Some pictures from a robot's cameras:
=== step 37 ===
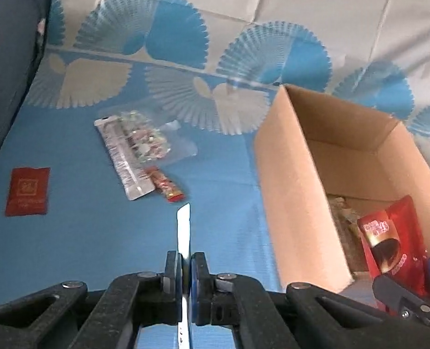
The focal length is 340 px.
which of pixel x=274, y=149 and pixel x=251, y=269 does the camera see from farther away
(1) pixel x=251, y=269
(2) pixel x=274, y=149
(2) pixel x=274, y=149
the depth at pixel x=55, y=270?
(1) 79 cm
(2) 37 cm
(2) 37 cm
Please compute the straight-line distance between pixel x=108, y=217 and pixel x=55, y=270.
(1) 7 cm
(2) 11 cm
(2) 11 cm
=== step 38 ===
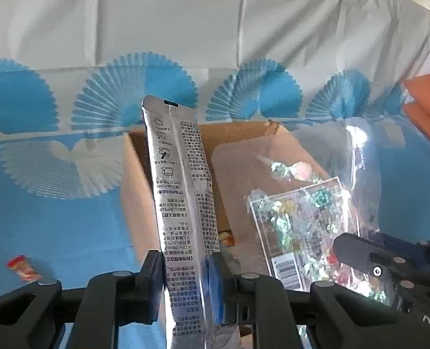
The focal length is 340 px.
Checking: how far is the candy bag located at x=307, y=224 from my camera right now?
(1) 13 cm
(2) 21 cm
(2) 21 cm
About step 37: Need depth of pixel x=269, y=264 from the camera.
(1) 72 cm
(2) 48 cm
(2) 48 cm
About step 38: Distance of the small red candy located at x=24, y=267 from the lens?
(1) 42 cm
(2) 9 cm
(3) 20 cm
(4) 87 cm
(1) 42 cm
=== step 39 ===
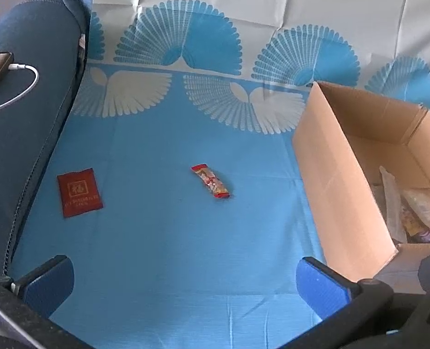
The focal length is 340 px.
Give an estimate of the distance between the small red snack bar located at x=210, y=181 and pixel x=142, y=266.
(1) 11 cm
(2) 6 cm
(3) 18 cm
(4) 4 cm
(3) 18 cm
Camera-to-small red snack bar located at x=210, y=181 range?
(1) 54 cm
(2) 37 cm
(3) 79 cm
(1) 54 cm
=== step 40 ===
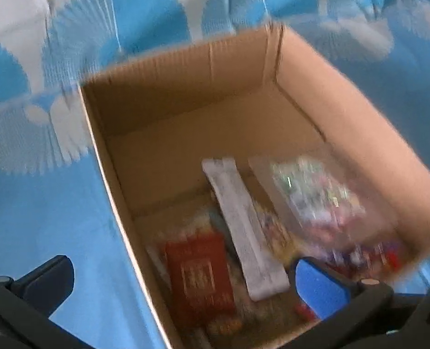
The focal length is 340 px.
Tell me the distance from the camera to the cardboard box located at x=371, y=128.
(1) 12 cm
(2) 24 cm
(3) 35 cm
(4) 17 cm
(3) 35 cm
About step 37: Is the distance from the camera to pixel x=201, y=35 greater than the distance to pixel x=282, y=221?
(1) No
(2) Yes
(2) Yes
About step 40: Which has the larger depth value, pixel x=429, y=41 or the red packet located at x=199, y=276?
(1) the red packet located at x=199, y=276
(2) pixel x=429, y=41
(2) pixel x=429, y=41
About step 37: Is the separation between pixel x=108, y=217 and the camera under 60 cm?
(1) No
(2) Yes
(2) Yes
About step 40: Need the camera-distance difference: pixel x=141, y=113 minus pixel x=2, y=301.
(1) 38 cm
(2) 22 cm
(1) 38 cm
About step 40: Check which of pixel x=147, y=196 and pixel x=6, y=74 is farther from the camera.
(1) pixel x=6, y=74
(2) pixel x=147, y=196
(1) pixel x=6, y=74
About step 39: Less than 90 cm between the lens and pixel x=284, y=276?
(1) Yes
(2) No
(1) Yes
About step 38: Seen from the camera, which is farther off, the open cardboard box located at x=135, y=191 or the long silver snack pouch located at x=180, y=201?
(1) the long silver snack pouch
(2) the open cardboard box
(2) the open cardboard box
